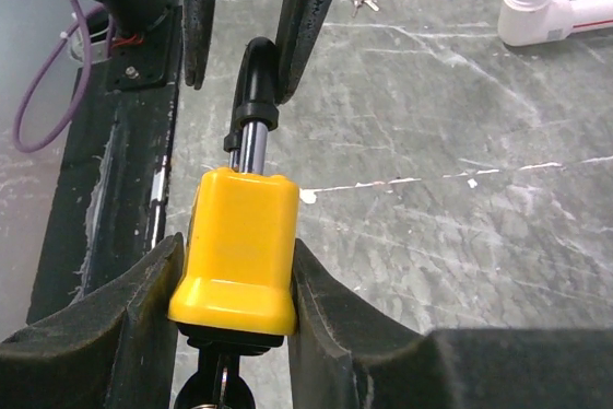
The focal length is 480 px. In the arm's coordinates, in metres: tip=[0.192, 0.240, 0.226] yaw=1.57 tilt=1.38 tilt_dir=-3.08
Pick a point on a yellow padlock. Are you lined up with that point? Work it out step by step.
Yellow padlock: at (237, 246)
Spot straight below the gripper: (332, 359)
Offset right in the picture ≈ 0.016 m, ignoring height (the point only appears left of the landing spot because of the viewpoint)
Offset up in the picture ≈ -0.017 m, ignoring height (the point only appears above the landing spot because of the viewpoint)
Picture right, in the arm's axes = (cos(yaw), sin(yaw)) = (cos(1.57), sin(1.57)) = (0.001, 1.000)
Picture up, in the arm's axes = (-sin(yaw), cos(yaw)) = (-1.000, 0.001)
Move = offset right × picture right + offset up × picture up = 0.016 × (0.001, 1.000) + (-0.017) × (-1.000, 0.001) = (0.017, 0.016) m
New position = tip + move = (0.192, 0.240) + (0.017, 0.016) = (0.209, 0.256) m
Length of the move = √(0.017² + 0.016²) = 0.023 m
Lined up (within 0.02 m)? 0.023 ≥ 0.02, so no
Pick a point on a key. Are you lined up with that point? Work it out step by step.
Key: at (217, 405)
Spot straight below the gripper: (332, 359)
Offset right in the picture ≈ 0.004 m
Offset up in the picture ≈ -0.047 m
Picture right, in the arm's axes = (cos(yaw), sin(yaw)) = (cos(1.57), sin(1.57)) = (0.001, 1.000)
Picture up, in the arm's axes = (-sin(yaw), cos(yaw)) = (-1.000, 0.001)
Move = offset right × picture right + offset up × picture up = 0.004 × (0.001, 1.000) + (-0.047) × (-1.000, 0.001) = (0.047, 0.004) m
New position = tip + move = (0.192, 0.240) + (0.047, 0.004) = (0.239, 0.244) m
Length of the move = √(0.047² + 0.004²) = 0.047 m
Lined up (within 0.02 m)? 0.047 ≥ 0.02, so no
